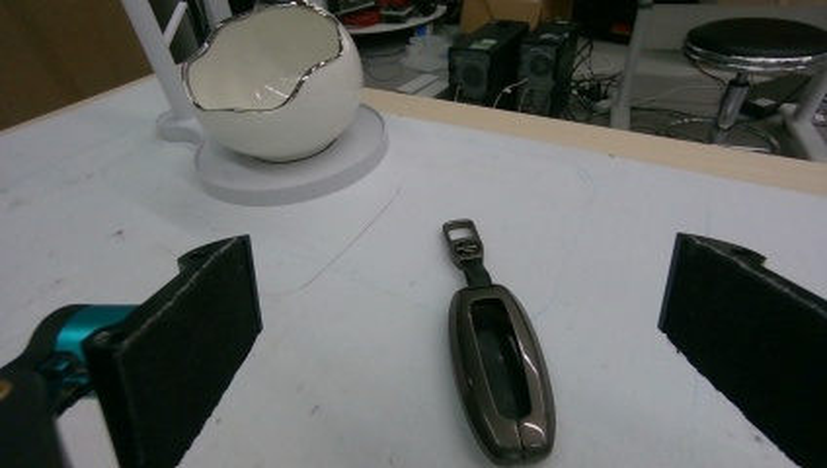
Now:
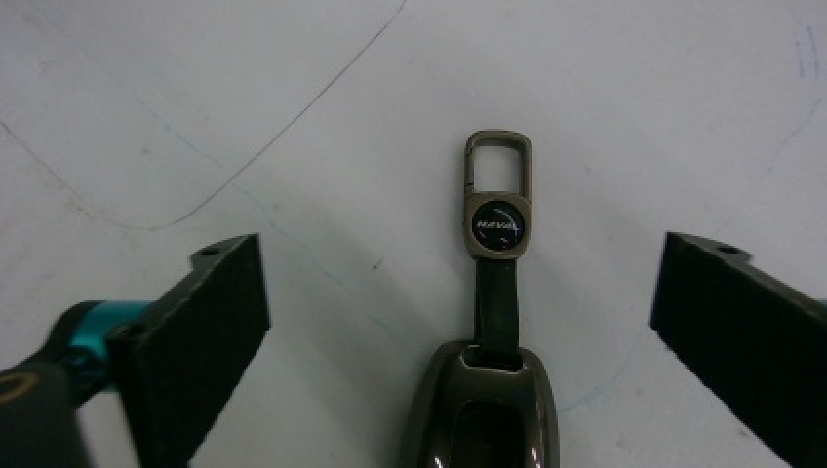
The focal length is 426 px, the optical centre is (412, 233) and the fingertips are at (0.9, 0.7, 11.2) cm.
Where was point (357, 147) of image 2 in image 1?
[390, 242]
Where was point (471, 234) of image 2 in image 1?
[455, 254]
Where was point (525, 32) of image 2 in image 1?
[457, 190]
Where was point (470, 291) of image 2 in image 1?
[463, 282]
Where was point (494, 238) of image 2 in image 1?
[467, 251]
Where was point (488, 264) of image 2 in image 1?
[467, 262]
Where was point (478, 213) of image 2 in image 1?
[457, 246]
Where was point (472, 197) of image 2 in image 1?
[452, 242]
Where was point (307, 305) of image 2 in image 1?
[379, 306]
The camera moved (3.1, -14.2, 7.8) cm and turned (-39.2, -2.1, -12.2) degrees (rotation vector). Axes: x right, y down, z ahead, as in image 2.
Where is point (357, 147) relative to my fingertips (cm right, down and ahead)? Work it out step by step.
Match in image 1: (390, 242)
Lens distortion: small
With the camera's turn undone = (390, 242) rotated by (39.2, 2.1, 12.2) degrees = (439, -102)
Parallax in y = -102 - 147 = -249 px
Pixels from centre = -102 - 233 = -335 px
Depth = (focal length × move down - pixels from centre × move ahead) / parallax = (426 × (-14.2) - (-335) × 7.8) / (-249) = (-6049.2 - (-2613)) / (-249) = -3436.2 / (-249) = 13.8 cm
Right of the camera = (x - centre x) × depth / focal length = (357 - 412) × 13.8 / 426 = -1.8 cm
Down from the camera = (y - centre y) × depth / focal length = (147 - 233) × 13.8 / 426 = -2.8 cm
From the fingertips = (right, down, depth) - fingertips = (-1.8, -2.8, 13.8) - (0.9, 0.7, 11.2) = (-2.7, -3.5, 2.6) cm
If I closed now, would that point be between the fingertips? no
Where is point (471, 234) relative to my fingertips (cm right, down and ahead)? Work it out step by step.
Match in image 1: (455, 254)
Lens distortion: small
With the camera's turn undone = (455, 254) rotated by (39.2, 2.1, 12.2) degrees = (514, -64)
Parallax in y = -64 - 234 = -298 px
Pixels from centre = -64 - 233 = -297 px
Depth = (focal length × move down - pixels from centre × move ahead) / parallax = (426 × (-14.2) - (-297) × 7.8) / (-298) = (-6049.2 - (-2316.6)) / (-298) = -3732.6 / (-298) = 12.5 cm
Right of the camera = (x - centre x) × depth / focal length = (471 - 412) × 12.5 / 426 = 1.7 cm
Down from the camera = (y - centre y) × depth / focal length = (234 - 233) × 12.5 / 426 = 0.0 cm
From the fingertips = (right, down, depth) - fingertips = (1.7, 0.0, 12.5) - (0.9, 0.7, 11.2) = (0.8, -0.7, 1.3) cm
If I closed now, would that point be between the fingertips? maybe
